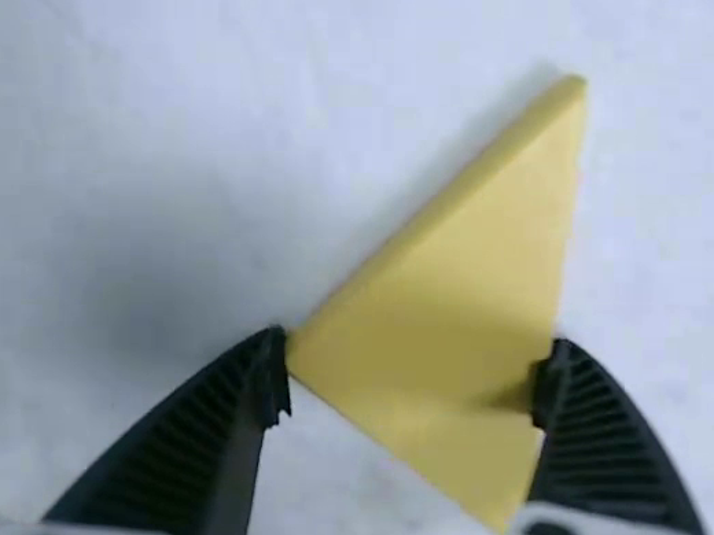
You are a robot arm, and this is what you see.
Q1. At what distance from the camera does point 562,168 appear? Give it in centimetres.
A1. Approximately 10.4 cm.

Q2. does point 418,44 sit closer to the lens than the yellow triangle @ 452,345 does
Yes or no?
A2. Yes.

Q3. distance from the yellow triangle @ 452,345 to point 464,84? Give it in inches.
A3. About 1.9 in apart.

